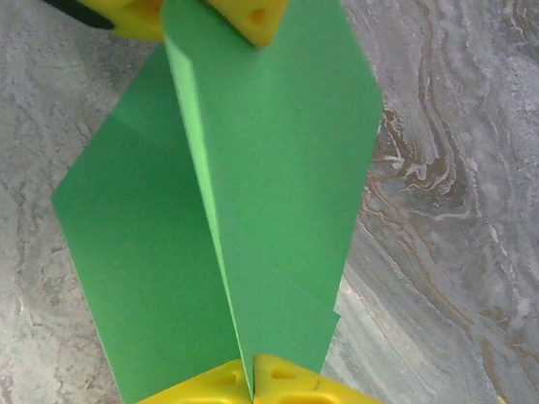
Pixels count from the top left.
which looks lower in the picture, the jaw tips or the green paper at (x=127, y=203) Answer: In the picture, the jaw tips appear lower than the green paper at (x=127, y=203).
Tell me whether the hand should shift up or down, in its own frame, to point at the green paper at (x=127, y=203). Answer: It's up in the gripper's frame.
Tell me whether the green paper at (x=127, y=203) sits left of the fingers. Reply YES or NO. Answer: YES.
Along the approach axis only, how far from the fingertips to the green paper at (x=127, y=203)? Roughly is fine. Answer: The green paper at (x=127, y=203) is 4 centimetres ahead.
